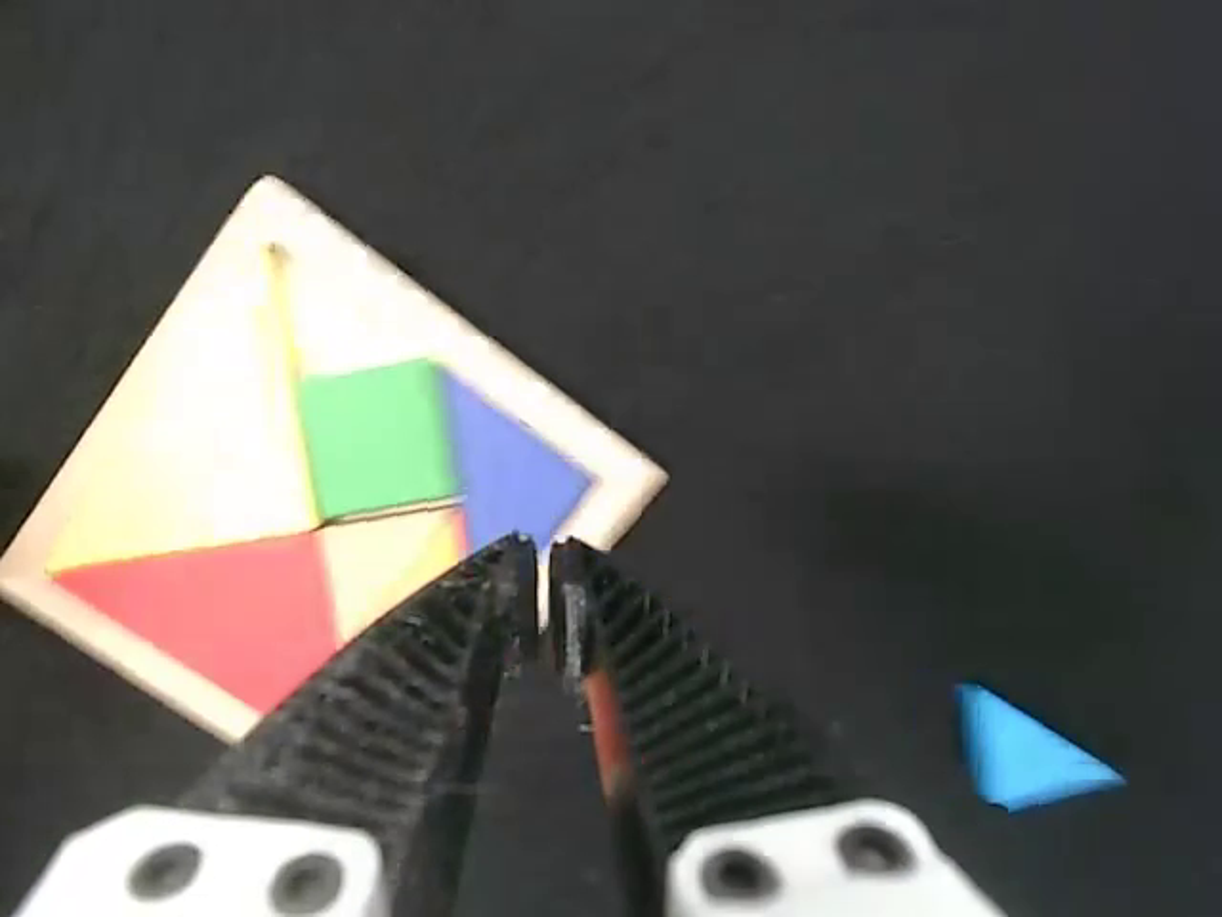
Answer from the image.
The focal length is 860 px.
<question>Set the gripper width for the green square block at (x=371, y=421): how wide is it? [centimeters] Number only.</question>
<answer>3.6</answer>
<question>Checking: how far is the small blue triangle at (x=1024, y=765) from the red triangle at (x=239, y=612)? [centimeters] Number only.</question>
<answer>21.9</answer>
